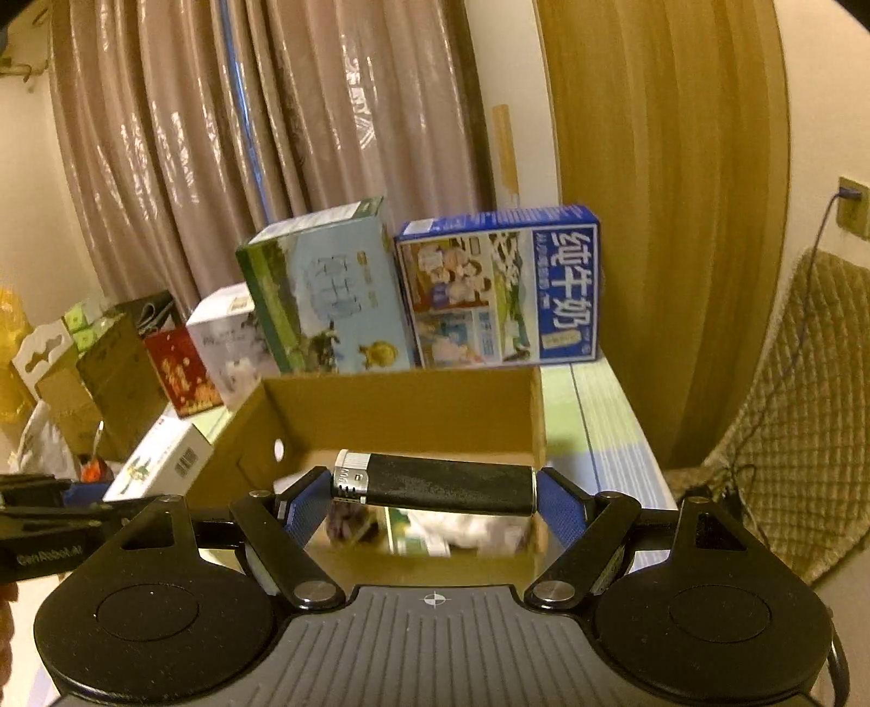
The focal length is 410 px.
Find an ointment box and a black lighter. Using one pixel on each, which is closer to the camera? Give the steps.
Ointment box: at (158, 463), depth: about 19.6 cm
Black lighter: at (445, 484), depth: about 13.9 cm
Depths: 13.9 < 19.6
Closer to the camera: black lighter
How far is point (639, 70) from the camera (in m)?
0.429
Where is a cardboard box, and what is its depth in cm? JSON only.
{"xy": [403, 414], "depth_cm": 46.7}
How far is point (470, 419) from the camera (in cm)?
45.4
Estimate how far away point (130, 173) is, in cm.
117.6
